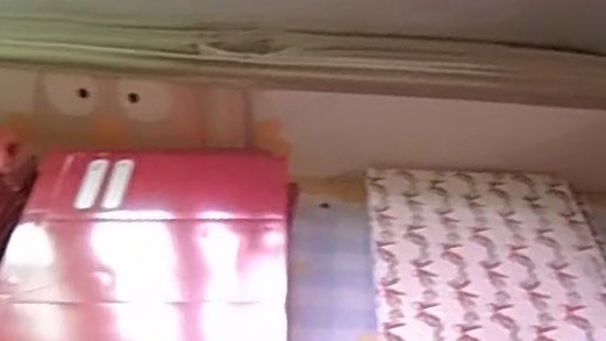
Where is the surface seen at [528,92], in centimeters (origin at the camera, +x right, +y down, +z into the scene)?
(20.4, -7.0, 66.5)

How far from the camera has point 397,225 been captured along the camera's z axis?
59.8cm

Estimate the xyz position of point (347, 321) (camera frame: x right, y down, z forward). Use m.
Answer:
(0.033, 0.108, 0.540)

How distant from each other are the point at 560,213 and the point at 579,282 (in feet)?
0.272

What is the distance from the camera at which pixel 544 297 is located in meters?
0.534

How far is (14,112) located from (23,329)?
0.772ft

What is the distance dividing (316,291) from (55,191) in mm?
217

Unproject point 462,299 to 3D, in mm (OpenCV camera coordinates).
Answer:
(114, 92, 531)

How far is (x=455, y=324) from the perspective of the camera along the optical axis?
1.682 ft

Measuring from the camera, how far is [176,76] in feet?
2.143

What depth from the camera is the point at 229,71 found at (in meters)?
0.644

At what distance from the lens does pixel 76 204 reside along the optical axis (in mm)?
578

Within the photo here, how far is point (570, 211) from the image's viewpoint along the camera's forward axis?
61.8 cm

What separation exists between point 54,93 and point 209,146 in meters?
0.137

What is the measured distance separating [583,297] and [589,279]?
0.84 inches

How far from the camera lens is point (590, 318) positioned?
1.697 ft

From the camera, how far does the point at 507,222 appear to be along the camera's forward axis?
60.5cm

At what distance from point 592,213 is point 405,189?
166 millimetres

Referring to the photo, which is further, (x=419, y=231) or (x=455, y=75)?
(x=455, y=75)

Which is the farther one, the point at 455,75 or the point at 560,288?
the point at 455,75
